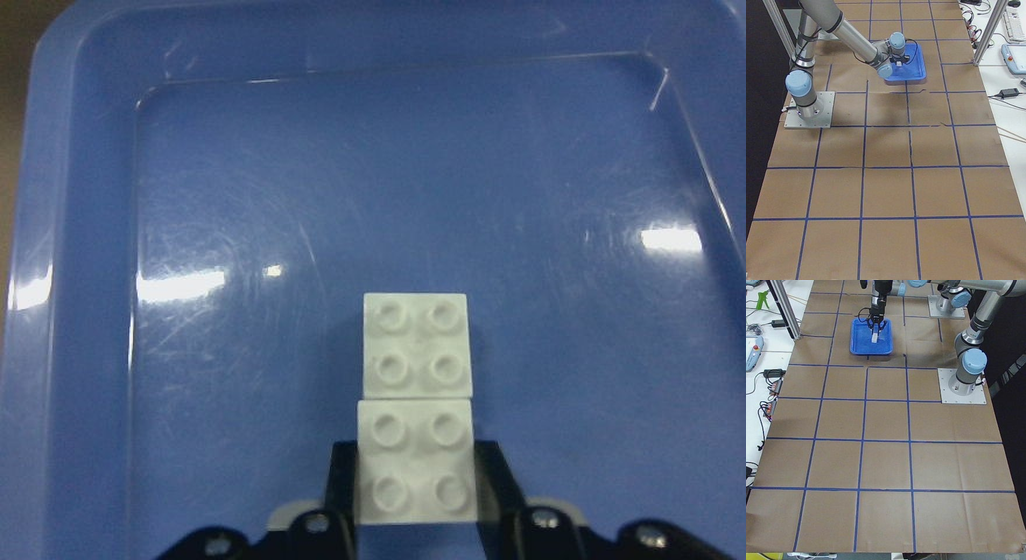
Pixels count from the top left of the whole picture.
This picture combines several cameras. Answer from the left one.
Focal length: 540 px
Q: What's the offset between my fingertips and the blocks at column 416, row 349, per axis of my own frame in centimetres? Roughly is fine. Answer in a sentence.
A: The TCP reaches the blocks at column 416, row 349 after a tool-frame translation of 0 cm to the right, 4 cm up and 0 cm forward.
